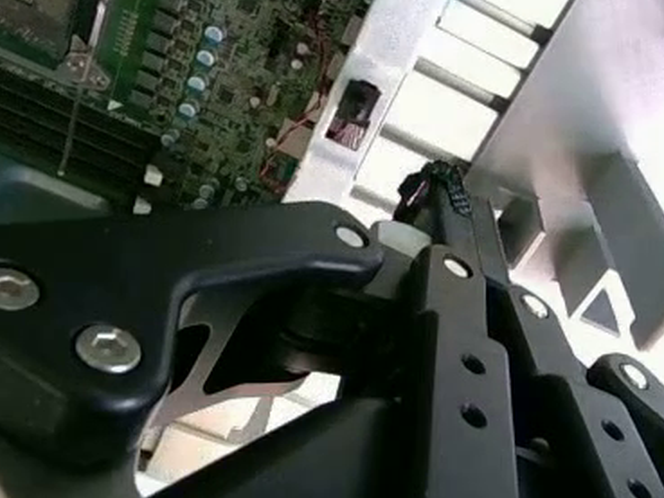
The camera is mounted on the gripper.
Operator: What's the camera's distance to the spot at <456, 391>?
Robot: Depth: 87 mm.
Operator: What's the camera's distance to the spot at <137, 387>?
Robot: Depth: 74 mm.
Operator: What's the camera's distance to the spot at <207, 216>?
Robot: Depth: 106 mm.
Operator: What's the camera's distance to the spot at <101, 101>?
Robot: Depth: 368 mm.
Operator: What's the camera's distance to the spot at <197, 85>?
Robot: Depth: 349 mm.
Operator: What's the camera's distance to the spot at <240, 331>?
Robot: Depth: 112 mm.
